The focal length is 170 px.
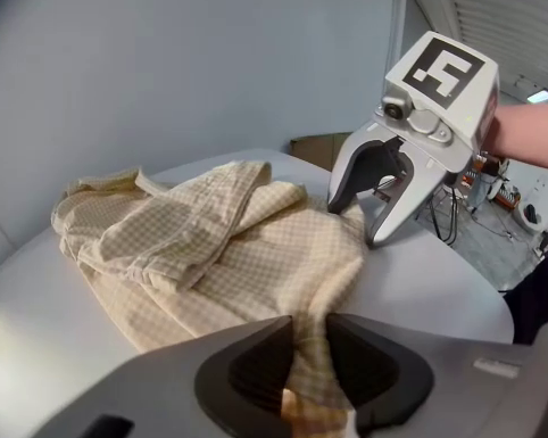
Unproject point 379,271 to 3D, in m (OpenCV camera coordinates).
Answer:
(0.091, 0.045, 0.128)

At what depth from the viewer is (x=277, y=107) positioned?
2.053ft

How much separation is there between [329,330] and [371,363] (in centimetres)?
3.7

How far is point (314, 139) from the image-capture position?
775 millimetres

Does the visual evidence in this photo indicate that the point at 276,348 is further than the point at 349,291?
No

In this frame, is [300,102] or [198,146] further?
[300,102]

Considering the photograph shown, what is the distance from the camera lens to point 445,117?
0.087m

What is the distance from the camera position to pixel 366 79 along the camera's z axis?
2.607 feet

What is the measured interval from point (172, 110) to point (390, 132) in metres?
0.555

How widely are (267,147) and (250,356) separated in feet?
2.366

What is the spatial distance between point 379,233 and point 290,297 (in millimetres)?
98

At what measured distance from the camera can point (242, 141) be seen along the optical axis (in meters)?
0.619

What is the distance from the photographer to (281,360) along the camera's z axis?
2.96 inches

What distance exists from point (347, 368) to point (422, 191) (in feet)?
0.470

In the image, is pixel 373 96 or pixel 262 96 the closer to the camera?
pixel 262 96

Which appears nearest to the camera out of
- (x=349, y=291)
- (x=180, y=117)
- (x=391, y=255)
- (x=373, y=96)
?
(x=349, y=291)

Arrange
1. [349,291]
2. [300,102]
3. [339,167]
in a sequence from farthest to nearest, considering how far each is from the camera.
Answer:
[300,102], [339,167], [349,291]

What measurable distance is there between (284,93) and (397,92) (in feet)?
2.082

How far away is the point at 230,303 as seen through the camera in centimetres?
11.1

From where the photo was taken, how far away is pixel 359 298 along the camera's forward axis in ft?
0.367

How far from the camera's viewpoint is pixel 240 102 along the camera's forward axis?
541 millimetres

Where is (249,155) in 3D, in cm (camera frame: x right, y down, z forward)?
(-6.5, -16.4, 43.8)

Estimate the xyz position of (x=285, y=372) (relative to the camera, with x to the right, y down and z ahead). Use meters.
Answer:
(0.003, 0.086, 0.076)
